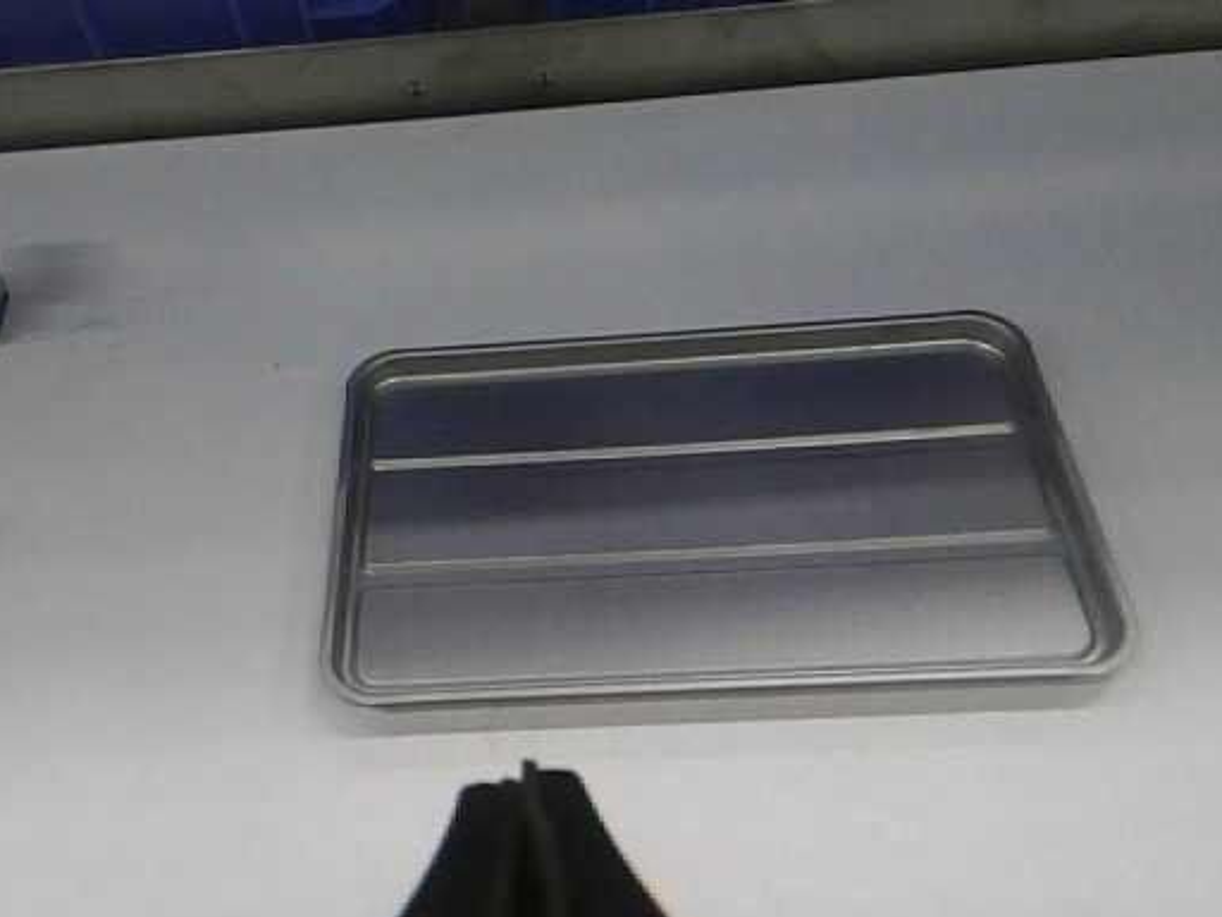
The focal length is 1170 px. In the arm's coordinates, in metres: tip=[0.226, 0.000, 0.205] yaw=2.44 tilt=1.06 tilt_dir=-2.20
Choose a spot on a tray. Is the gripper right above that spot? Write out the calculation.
Tray: pixel (829, 502)
Spot straight below the gripper: below the picture
Offset right in the picture: about 0.078 m
Offset up in the picture: about 0.196 m
Picture right, in the arm's axes = (cos(yaw), sin(yaw)) = (cos(2.44), sin(2.44)) = (-0.764, 0.645)
Picture up, in the arm's axes = (-sin(yaw), cos(yaw)) = (-0.645, -0.764)
Move = offset right * picture right + offset up * picture up = 0.078 * (-0.764, 0.645) + 0.196 * (-0.645, -0.764) = (-0.186, -0.099) m
Target = tip + move = (0.226, 0.000) + (-0.186, -0.099) = (0.040, -0.099) m
Distance to move = sqrt((-0.186)^2 + (-0.099)^2) = 0.211 m
Lined up (within 0.02 m)? 0.211 >= 0.02, so no
